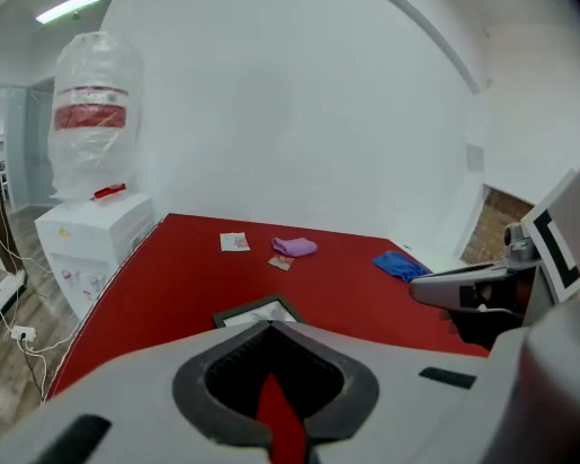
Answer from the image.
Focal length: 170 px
* **the spot at pixel [150, 179] z-depth:** 50.9 centimeters
* **the spot at pixel [305, 171] depth value:** 68.6 centimeters
* **the spot at pixel [418, 238] observed depth:** 109.7 centimeters
* **estimated depth of the spot at pixel [185, 243]:** 43.9 centimeters
* **farther object (the spot at pixel [356, 300] | the spot at pixel [134, 275]):** the spot at pixel [356, 300]
* **distance camera to the spot at pixel [159, 192]:** 54.0 centimeters
